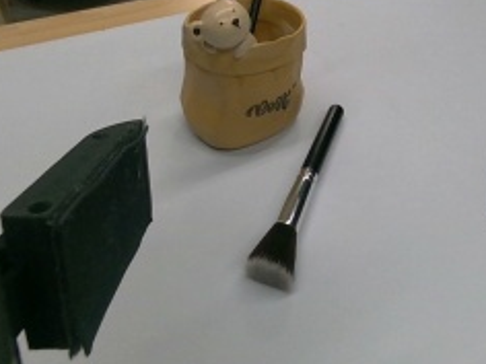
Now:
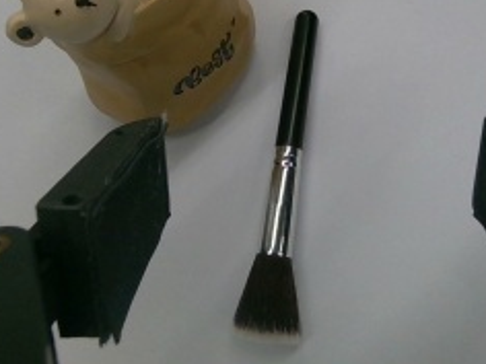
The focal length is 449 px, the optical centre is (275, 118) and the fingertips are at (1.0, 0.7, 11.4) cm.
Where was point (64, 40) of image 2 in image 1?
[214, 42]
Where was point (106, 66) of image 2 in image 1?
[218, 76]
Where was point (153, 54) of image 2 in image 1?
[248, 77]
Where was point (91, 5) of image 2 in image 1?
[238, 26]
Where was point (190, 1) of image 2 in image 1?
[280, 54]
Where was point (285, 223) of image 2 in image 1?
[299, 208]
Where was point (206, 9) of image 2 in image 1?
[285, 64]
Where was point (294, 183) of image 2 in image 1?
[310, 189]
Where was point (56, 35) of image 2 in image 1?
[212, 37]
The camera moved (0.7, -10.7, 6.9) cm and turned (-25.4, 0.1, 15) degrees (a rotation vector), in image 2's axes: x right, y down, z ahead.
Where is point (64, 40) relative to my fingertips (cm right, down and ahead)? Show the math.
Same point in image 1: (214, 42)
Lens distortion: small
With the camera's turn undone = (214, 42) rotated by (25.4, -0.1, -15) degrees = (151, -169)
Parallax in y = -169 − 40 = -209 px
Pixels from centre = -169 − 118 = -287 px
Depth = (focal length × move down − pixels from centre × move ahead) / parallax = (449 × (-10.7) − (-287) × 6.9) / (-209) = (-4804.3 − (-1980.3)) / (-209) = -2824 / (-209) = 13.5 cm
Right of the camera = (x − centre x) × depth / focal length = (64 − 275) × 13.5 / 449 = -6.3 cm
Down from the camera = (y − centre y) × depth / focal length = (40 − 118) × 13.5 / 449 = -2.3 cm
From the fingertips = (right, down, depth) − fingertips = (-6.3, -2.3, 13.5) − (1.0, 0.7, 11.4) = (-7.3, -3.0, 2.1) cm
Is that point where the fingertips would close? no
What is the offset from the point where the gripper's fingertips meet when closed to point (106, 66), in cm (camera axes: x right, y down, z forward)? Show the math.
Same point in image 1: (218, 76)
Lens distortion: small
With the camera's turn undone = (218, 76) rotated by (25.4, -0.1, -15) degrees = (170, -126)
Parallax in y = -126 − 66 = -192 px
Pixels from centre = -126 − 118 = -244 px
Depth = (focal length × move down − pixels from centre × move ahead) / parallax = (449 × (-10.7) − (-244) × 6.9) / (-192) = (-4804.3 − (-1683.6)) / (-192) = -3120.7 / (-192) = 16.3 cm
Right of the camera = (x − centre x) × depth / focal length = (106 − 275) × 16.3 / 449 = -6.1 cm
Down from the camera = (y − centre y) × depth / focal length = (66 − 118) × 16.3 / 449 = -1.9 cm
From the fingertips = (right, down, depth) − fingertips = (-6.1, -1.9, 16.3) − (1.0, 0.7, 11.4) = (-7.1, -2.6, 4.9) cm
Is that point where the fingertips would close? no
